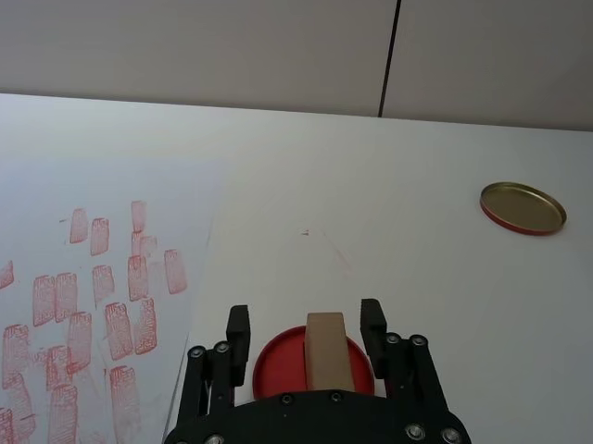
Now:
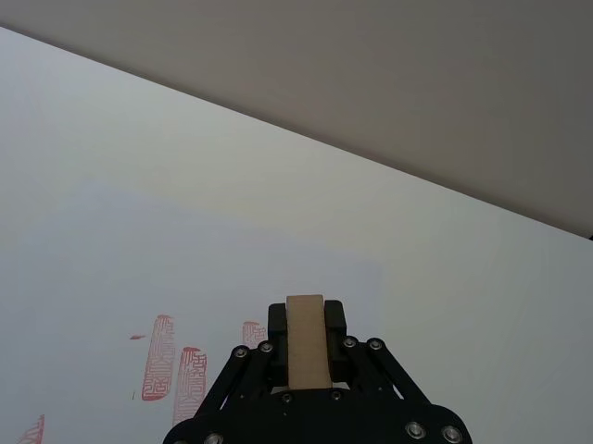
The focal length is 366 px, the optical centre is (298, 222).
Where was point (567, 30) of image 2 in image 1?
[291, 13]
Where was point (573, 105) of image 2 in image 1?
[318, 54]
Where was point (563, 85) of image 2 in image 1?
[307, 44]
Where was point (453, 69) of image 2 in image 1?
[243, 53]
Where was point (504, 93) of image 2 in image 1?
[279, 59]
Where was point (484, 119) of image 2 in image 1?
[276, 79]
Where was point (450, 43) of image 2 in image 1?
[233, 37]
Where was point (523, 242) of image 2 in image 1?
[310, 140]
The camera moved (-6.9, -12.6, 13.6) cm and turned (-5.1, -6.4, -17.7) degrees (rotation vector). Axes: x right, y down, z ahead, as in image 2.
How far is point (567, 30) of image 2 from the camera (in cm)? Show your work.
In image 1: (291, 13)
Lens distortion: small
With the camera's turn undone = (291, 13) rotated by (5.1, 6.4, 17.7) degrees = (406, -21)
Disparity in x = 406 - 567 = -161 px
Pixels from centre = 406 - 298 = 108 px
Depth = (focal length × move right - pixels from centre × move ahead) / disparity = (366 × (-6.9) - 108 × 13.6) / (-161) = (-2525.4 - 1468.8) / (-161) = -3994.2 / (-161) = 24.8 cm
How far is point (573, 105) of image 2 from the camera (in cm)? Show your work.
In image 1: (318, 54)
Lens distortion: small
With the camera's turn undone = (318, 54) rotated by (5.1, 6.4, 17.7) degrees = (420, 31)
Disparity in x = 420 - 573 = -153 px
Pixels from centre = 420 - 298 = 122 px
Depth = (focal length × move right - pixels from centre × move ahead) / disparity = (366 × (-6.9) - 122 × 13.6) / (-153) = (-2525.4 - 1659.2) / (-153) = -4184.6 / (-153) = 27.4 cm
